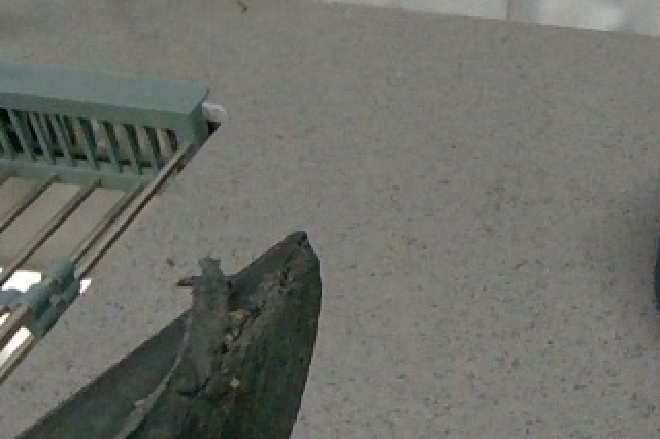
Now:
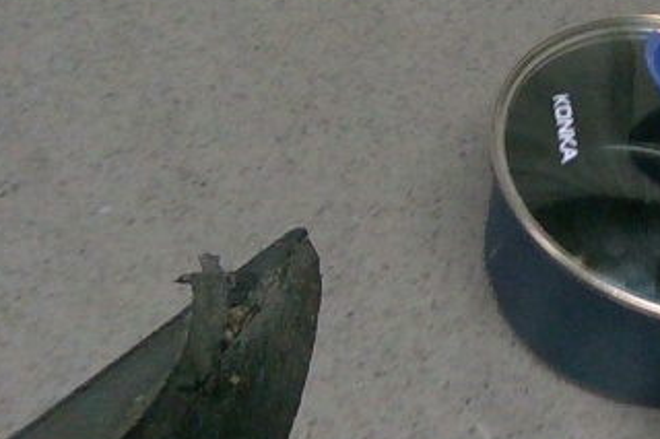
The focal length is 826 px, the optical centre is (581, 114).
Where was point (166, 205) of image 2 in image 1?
[397, 263]
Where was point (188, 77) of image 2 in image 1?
[403, 170]
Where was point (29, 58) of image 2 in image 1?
[284, 161]
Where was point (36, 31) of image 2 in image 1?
[286, 141]
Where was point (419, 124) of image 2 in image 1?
[589, 200]
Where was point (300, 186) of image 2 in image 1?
[499, 248]
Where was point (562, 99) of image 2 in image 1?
out of view
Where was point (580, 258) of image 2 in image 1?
out of view
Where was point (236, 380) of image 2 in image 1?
on the gripper
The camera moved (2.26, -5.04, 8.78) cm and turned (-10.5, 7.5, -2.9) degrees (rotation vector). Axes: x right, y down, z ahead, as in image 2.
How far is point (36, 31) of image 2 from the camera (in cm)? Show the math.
Same point in image 1: (286, 141)
Lens distortion: too large to triangulate
Estimated depth ≈ 45.0 cm
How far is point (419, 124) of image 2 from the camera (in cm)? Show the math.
Same point in image 1: (589, 200)
Lens distortion: small
Corrected for the turn = (589, 200) rotated by (10.5, -7.5, 2.9) degrees = (480, 46)
Parallax in y = 46 − 124 = -78 px
Pixels from centre = 46 − 114 = -68 px
Depth = (focal length × move down − pixels from centre × move ahead) ÷ parallax = (826 × (-5.04) − (-68) × 8.78) ÷ (-78) = (-4163.04 − (-597.04)) ÷ (-78) = -3566 ÷ (-78) = 45.7 cm
